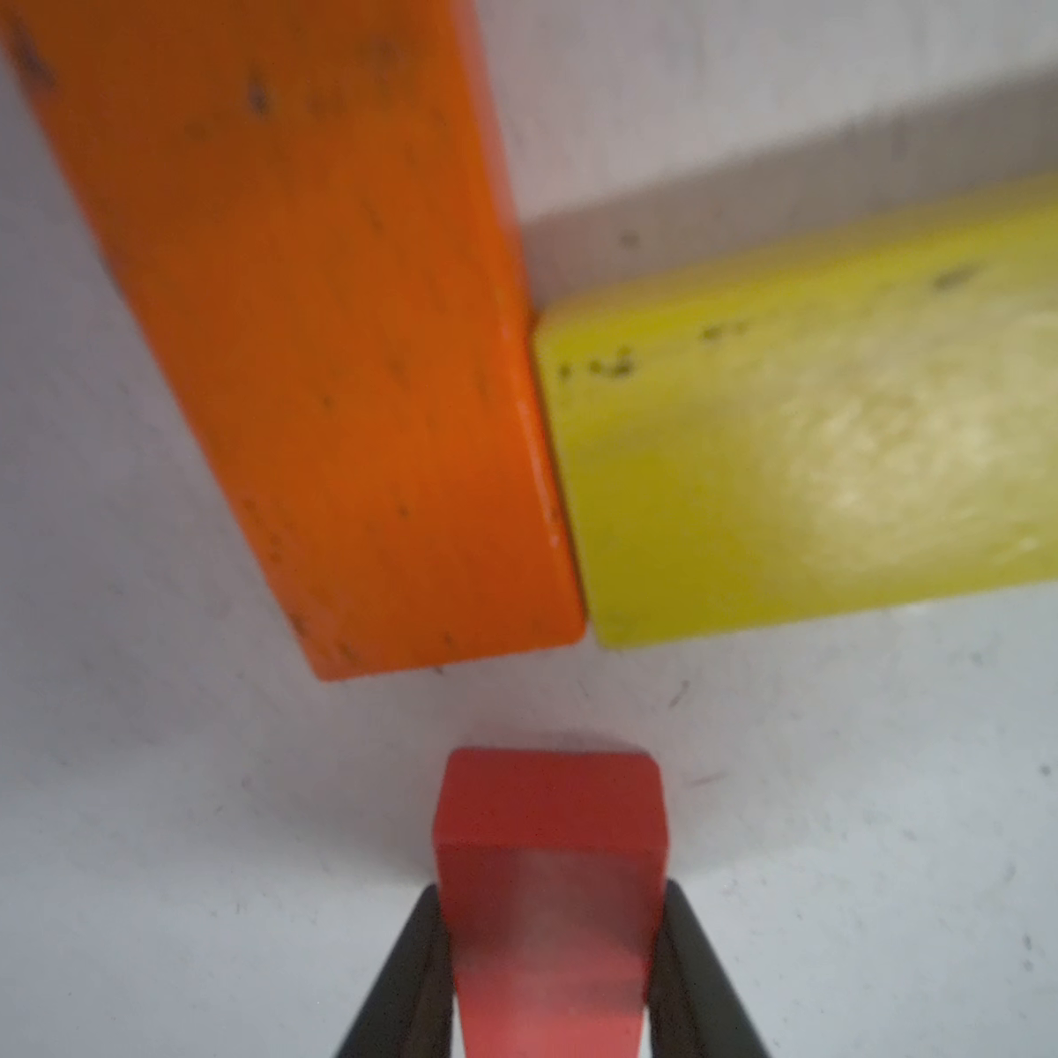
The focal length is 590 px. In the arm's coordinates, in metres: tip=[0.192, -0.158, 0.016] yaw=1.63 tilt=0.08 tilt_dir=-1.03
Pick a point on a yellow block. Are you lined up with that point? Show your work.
Yellow block: pixel (999, 387)
Going straight down, the gripper lands at: (514, 896)
Error right in the picture ≈ 0.037 m
Error up in the picture ≈ 0.079 m
Picture right, in the arm's axes = (cos(yaw), sin(yaw)) = (cos(1.63), sin(1.63)) = (-0.059, 0.998)
Picture up, in the arm's axes = (-sin(yaw), cos(yaw)) = (-0.998, -0.059)
Move = error right × picture right + error up × picture up = 0.037 × (-0.059, 0.998) + 0.079 × (-0.998, -0.059) = (-0.081, 0.032) m
Goal = tip + move = (0.192, -0.158) + (-0.081, 0.032) = (0.111, -0.126) m
Length of the move = √((-0.081)² + 0.032²) = 0.087 m
Lined up (within 0.02 m)? 0.087 ≥ 0.02, so no
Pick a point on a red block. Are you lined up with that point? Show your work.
Red block: pixel (552, 824)
Going straight down, the gripper lands at: (514, 896)
Error right in the picture ≈ 0.005 m
Error up in the picture ≈ 0.028 m
Picture right, in the arm's axes = (cos(yaw), sin(yaw)) = (cos(1.63), sin(1.63)) = (-0.059, 0.998)
Picture up, in the arm's axes = (-sin(yaw), cos(yaw)) = (-0.998, -0.059)
Move = error right × picture right + error up × picture up = 0.005 × (-0.059, 0.998) + 0.028 × (-0.998, -0.059) = (-0.028, 0.003) m
Goal = tip + move = (0.192, -0.158) + (-0.028, 0.003) = (0.164, -0.155) m
Length of the move = √((-0.028)² + 0.003²) = 0.028 m
Lined up (within 0.02 m)? 0.028 ≥ 0.02, so no
